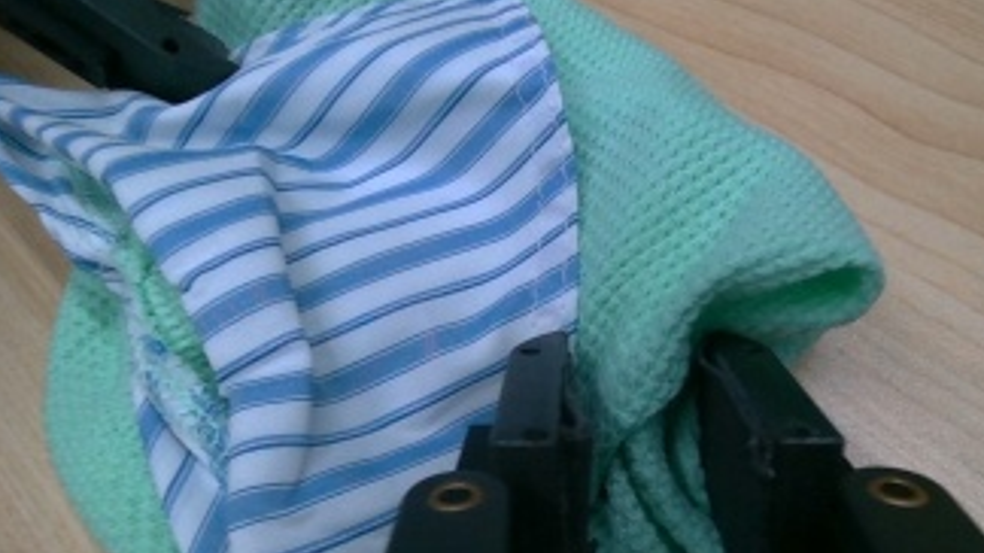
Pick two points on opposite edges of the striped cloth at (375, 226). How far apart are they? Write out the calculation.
Physical span ≈ 7.1 cm
Opposite edges: (131, 345), (566, 134)
Apparent span = sqrt((566 - 131)^2 + (345 - 134)^2) = 483 px
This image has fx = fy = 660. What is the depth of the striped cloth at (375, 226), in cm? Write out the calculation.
Distance from the camera = focal length * physical span / apparent span = 660 * 7.1 / 483 = 9.7 cm
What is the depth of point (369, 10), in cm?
12.9
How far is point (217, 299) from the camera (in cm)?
8.6
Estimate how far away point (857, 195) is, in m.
0.13
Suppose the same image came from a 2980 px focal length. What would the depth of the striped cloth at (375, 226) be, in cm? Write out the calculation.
Distance from the camera = focal length * physical span / apparent span = 2980 * 7.1 / 483 = 43.8 cm
